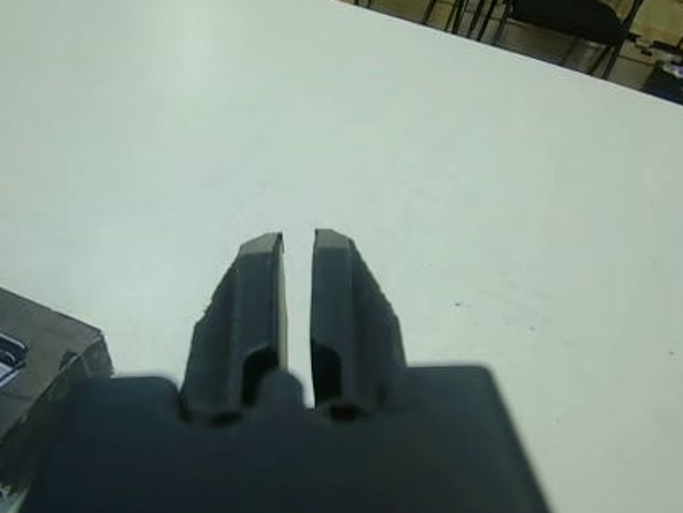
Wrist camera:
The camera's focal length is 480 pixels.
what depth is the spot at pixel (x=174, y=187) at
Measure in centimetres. 26.6 centimetres or so.
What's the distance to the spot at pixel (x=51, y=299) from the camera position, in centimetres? Maybe 19.8 centimetres.
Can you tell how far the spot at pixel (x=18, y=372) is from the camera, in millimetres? Looks like 150 millimetres.
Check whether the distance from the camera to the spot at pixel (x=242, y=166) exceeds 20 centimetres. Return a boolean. True
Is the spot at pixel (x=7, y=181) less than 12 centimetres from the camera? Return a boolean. False
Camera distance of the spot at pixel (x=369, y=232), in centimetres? Estimated at 27.1 centimetres.
